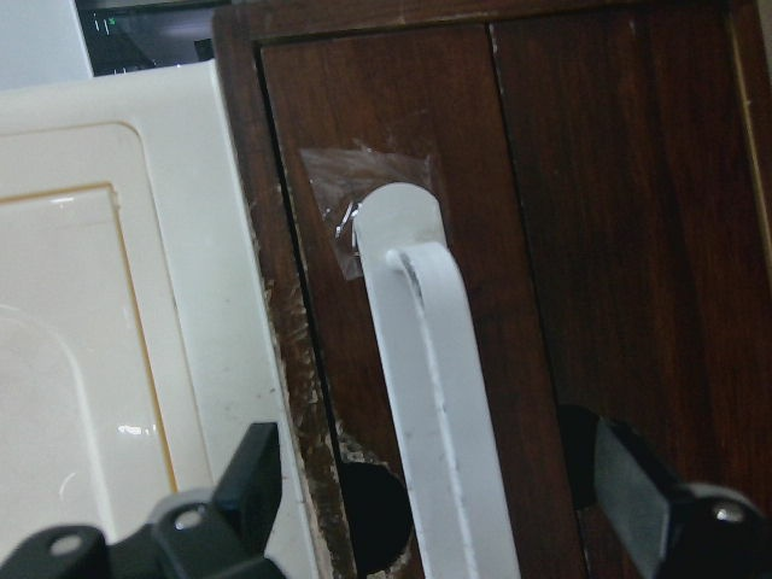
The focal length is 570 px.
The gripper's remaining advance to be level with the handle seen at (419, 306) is 0.9 centimeters.
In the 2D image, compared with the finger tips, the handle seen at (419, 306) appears higher.
